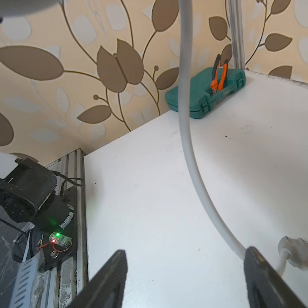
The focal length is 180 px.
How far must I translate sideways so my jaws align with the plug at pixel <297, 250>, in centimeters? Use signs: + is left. -15.1
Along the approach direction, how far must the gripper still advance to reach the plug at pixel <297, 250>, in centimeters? 10.1
